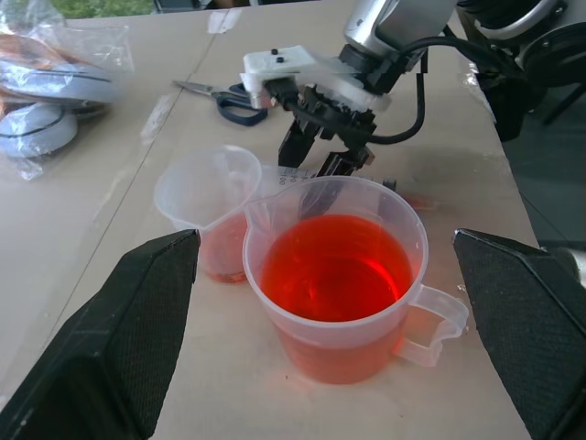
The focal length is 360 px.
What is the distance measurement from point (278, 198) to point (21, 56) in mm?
372

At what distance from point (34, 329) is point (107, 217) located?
0.357 ft

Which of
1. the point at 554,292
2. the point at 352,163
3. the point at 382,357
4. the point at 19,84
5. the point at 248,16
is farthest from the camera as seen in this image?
the point at 248,16

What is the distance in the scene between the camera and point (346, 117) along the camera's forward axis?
0.827ft

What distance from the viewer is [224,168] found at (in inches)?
11.29

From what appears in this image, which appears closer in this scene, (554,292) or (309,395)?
(554,292)

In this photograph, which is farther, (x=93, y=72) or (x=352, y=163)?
(x=93, y=72)

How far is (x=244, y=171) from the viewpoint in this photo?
28.3 cm

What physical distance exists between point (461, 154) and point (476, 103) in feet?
0.279

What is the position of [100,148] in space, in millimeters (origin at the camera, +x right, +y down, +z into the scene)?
(-215, -80, 397)

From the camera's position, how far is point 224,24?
561 mm

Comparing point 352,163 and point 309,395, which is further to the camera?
point 352,163

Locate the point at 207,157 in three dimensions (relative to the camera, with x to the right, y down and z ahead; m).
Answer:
(-0.068, -0.050, 0.282)

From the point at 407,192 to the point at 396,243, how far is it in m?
0.111

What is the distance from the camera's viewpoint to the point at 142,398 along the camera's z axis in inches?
2.50

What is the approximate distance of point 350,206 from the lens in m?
0.225

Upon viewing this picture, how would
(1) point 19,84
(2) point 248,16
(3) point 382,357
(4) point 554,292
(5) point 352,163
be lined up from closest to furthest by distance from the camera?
(4) point 554,292 → (3) point 382,357 → (5) point 352,163 → (1) point 19,84 → (2) point 248,16

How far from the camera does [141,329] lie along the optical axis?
0.065 meters

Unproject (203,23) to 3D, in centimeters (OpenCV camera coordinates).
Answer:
(-14.5, -31.3, 56.9)

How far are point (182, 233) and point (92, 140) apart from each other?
38.2 cm

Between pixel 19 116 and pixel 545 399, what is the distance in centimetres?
47.2

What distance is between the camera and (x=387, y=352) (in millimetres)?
215

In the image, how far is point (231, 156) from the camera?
28.2 centimetres
